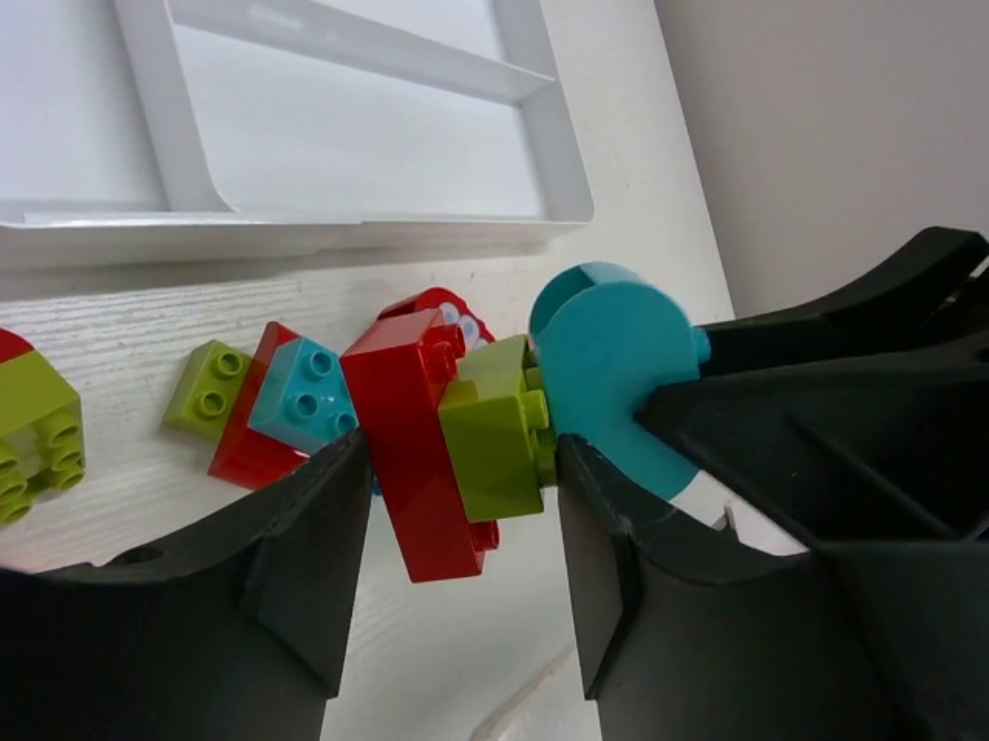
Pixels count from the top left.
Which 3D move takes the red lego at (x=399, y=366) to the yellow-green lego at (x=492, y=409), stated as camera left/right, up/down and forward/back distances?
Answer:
right: 0.8 in, down: 0.4 in, forward: 0.1 in
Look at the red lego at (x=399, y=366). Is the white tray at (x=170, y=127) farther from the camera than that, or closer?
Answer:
farther
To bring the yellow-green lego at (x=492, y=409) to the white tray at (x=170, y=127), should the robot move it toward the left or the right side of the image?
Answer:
left
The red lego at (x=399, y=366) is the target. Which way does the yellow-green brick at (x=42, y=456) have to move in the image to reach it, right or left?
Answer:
right
